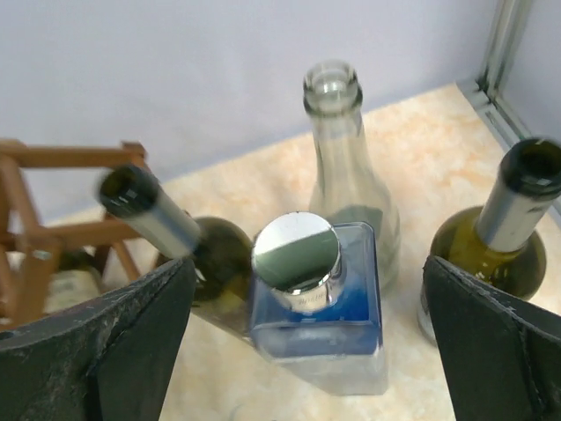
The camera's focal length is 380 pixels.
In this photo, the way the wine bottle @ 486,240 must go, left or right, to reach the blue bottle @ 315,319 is left.
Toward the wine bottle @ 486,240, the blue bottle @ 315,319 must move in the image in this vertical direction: up.
